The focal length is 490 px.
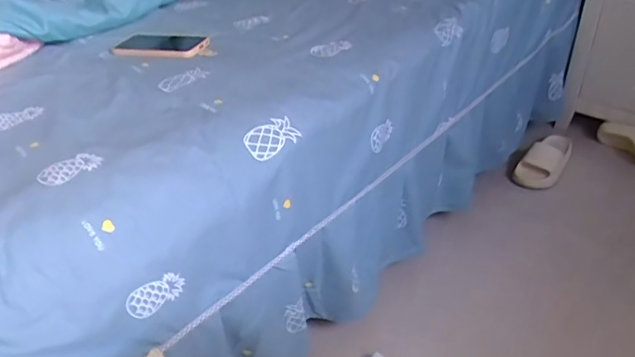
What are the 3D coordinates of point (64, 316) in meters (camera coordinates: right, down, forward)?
(-0.261, 0.143, 0.508)

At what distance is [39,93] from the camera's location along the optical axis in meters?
0.774

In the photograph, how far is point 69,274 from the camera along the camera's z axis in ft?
1.673

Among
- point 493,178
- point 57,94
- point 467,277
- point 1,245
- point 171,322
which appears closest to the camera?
point 1,245

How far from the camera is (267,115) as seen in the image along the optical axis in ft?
2.173

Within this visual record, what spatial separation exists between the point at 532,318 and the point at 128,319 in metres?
0.844

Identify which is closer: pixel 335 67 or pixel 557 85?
pixel 335 67

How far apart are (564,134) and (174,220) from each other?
1.193 m

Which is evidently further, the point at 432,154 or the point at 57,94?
the point at 432,154

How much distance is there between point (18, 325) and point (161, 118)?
0.304 m

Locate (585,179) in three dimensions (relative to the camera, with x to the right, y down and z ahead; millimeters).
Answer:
(684, 3, 1256)

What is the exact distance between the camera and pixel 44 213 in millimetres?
524

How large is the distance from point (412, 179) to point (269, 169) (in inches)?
15.93

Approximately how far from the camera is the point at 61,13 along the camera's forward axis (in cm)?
92.3

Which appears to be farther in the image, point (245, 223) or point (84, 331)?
point (245, 223)

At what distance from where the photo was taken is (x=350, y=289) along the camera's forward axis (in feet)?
2.975

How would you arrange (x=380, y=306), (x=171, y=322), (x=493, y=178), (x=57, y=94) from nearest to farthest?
(x=171, y=322) < (x=57, y=94) < (x=380, y=306) < (x=493, y=178)

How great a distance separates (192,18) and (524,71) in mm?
755

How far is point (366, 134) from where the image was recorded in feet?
2.557

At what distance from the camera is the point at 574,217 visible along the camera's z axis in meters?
1.197

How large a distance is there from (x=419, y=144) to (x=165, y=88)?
0.464m

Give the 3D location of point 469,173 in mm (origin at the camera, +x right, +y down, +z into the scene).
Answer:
(361, -12, 1171)

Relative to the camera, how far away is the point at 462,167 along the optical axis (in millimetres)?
1139
